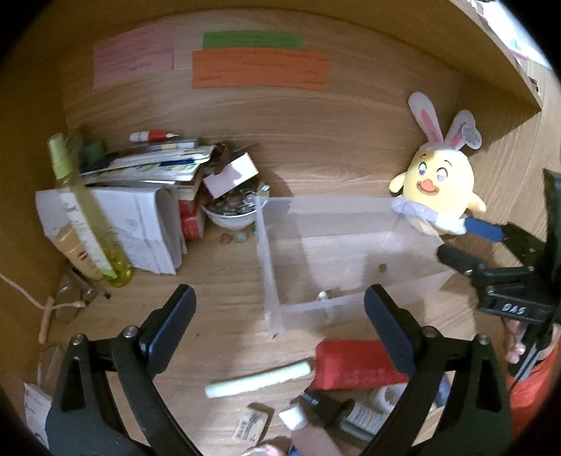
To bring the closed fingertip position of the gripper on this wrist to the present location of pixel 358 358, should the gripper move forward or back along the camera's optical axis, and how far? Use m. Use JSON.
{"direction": "forward", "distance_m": 0.047}

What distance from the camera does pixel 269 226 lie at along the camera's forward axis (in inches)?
12.50

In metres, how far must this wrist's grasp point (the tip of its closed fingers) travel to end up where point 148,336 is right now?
0.085

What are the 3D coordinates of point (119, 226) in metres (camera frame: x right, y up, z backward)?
(-0.197, 0.000, -0.210)

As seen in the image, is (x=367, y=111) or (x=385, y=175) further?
(x=385, y=175)

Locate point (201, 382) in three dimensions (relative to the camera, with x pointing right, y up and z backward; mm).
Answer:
(-82, -163, -171)

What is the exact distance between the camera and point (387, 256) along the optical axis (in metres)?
0.326

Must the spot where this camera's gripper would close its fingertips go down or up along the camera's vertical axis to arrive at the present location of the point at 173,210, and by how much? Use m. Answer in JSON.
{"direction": "up", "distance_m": 0.055}

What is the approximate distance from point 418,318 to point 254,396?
0.776 ft

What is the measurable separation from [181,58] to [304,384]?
1.460ft

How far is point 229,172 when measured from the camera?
28.4 centimetres

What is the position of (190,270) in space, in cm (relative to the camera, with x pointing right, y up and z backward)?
(-12.5, -6.2, -28.0)

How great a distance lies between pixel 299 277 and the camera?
28.7 centimetres

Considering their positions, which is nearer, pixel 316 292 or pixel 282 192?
pixel 316 292

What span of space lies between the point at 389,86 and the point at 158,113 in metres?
0.394

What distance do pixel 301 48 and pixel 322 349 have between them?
394mm

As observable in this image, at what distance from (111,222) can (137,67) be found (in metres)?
0.235

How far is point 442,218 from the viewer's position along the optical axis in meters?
0.290

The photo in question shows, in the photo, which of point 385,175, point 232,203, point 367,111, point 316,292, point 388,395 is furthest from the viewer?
point 385,175

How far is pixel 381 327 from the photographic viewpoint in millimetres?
83

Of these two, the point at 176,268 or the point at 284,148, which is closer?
the point at 176,268

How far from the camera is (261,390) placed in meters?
0.173

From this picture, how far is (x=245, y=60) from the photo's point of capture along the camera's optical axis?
24.2 cm

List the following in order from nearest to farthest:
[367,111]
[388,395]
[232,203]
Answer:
[388,395]
[232,203]
[367,111]

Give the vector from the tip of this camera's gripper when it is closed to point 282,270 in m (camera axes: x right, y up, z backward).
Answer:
(0.003, -0.026, -0.164)

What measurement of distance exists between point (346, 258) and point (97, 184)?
0.366 metres

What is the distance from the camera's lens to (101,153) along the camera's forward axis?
0.822 feet
